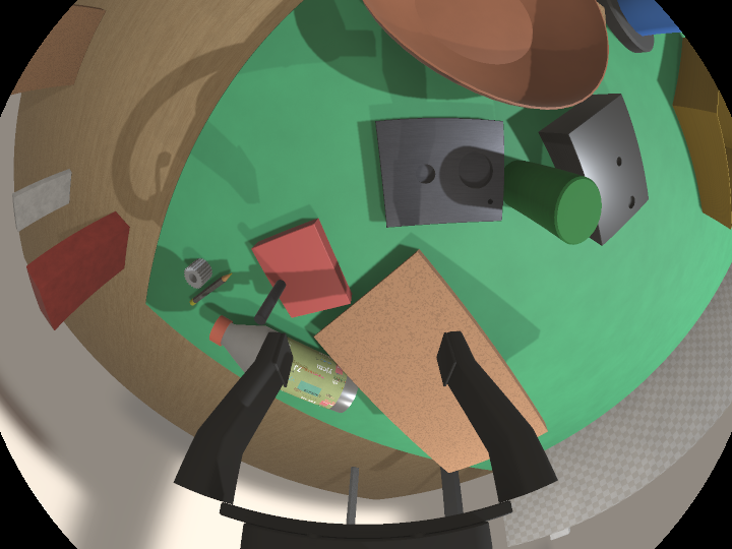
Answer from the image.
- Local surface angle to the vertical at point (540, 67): 52°
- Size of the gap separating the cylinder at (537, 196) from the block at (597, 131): 20 millimetres
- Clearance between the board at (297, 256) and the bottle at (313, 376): 28 millimetres
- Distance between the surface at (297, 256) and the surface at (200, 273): 106 millimetres
